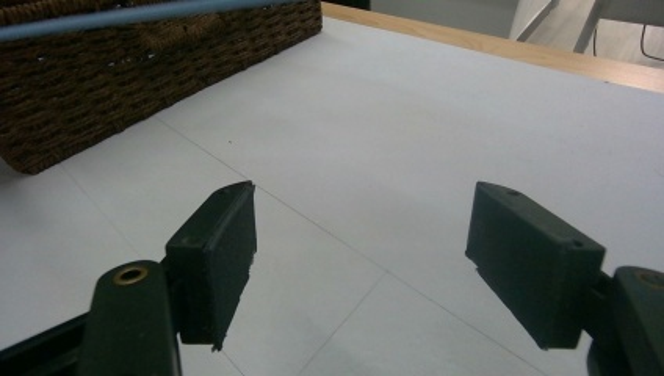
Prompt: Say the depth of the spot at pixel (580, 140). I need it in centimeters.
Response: 27.0 centimeters

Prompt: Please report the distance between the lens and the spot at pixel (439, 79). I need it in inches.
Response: 13.9 inches

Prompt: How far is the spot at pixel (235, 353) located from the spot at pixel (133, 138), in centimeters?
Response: 23.8 centimeters

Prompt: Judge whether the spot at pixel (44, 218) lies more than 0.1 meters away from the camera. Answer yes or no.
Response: yes

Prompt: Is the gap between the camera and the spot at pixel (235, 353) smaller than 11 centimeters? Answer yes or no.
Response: no

